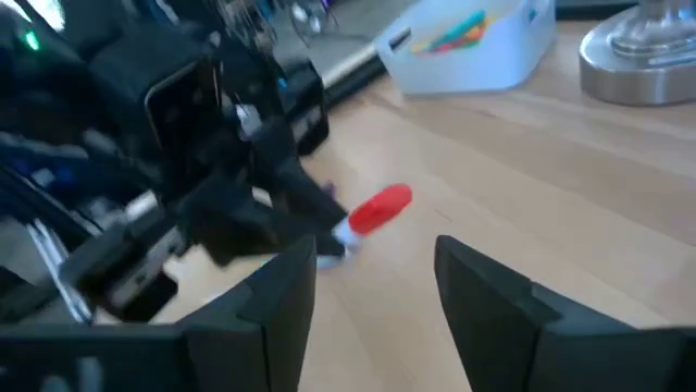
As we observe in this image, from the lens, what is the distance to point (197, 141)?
0.20 metres

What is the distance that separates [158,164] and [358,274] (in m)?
0.18

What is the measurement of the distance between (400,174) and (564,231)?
0.572 ft

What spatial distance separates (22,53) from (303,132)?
157mm

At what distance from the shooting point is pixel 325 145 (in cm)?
52.5

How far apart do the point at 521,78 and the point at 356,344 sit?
32.6 centimetres

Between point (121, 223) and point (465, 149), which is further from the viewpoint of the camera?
point (465, 149)

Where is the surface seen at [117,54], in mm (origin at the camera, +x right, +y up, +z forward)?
(-111, 68, 170)

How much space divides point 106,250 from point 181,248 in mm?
40

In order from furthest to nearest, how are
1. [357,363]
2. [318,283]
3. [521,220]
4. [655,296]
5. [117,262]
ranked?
[318,283] > [521,220] > [357,363] > [655,296] > [117,262]

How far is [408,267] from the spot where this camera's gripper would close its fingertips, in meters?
0.19

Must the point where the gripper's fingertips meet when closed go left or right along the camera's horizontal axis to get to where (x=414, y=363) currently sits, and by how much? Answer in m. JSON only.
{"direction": "right", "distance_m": 0.033}

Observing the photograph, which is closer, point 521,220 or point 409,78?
point 521,220

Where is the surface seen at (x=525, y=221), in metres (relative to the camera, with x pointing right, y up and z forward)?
(0.136, -0.020, 0.270)

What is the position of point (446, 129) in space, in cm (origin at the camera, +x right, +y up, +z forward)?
(11.5, 7.7, 41.2)

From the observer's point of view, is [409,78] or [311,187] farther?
[409,78]

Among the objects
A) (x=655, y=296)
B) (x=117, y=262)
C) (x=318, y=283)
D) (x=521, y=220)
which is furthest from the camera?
(x=318, y=283)

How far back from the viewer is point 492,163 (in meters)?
0.34

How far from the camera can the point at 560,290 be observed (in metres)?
0.22

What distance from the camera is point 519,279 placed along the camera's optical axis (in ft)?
0.25

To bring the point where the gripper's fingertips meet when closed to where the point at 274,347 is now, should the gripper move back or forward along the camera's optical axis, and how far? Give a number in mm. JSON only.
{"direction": "back", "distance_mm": 46}

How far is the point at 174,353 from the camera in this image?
0.04 metres

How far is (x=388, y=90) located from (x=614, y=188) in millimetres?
371

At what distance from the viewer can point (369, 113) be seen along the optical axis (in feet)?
1.76

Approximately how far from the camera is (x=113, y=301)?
0.552 feet

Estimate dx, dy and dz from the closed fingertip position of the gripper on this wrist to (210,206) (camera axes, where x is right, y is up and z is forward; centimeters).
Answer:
(-8.0, 1.3, 7.2)

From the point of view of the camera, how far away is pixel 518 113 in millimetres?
370
